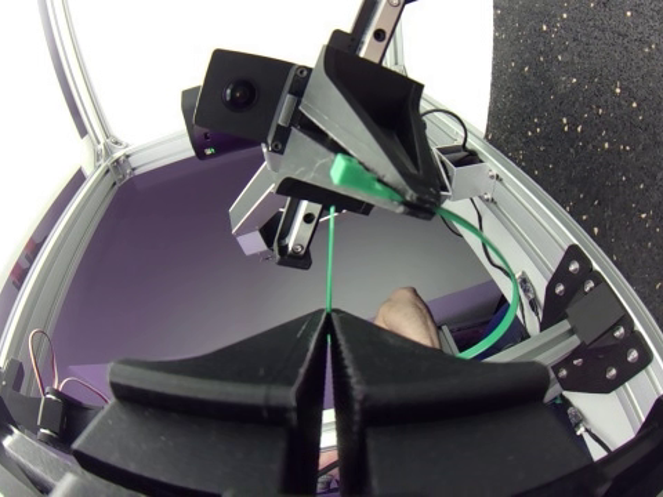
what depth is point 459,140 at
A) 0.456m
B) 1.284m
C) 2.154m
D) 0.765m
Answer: A
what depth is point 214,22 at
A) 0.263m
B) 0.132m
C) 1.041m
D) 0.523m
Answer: D
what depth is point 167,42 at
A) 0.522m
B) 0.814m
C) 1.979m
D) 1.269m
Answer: A
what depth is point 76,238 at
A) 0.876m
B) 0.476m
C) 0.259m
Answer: B
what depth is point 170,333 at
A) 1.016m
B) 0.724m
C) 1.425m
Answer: C
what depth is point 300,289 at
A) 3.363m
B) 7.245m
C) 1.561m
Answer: C
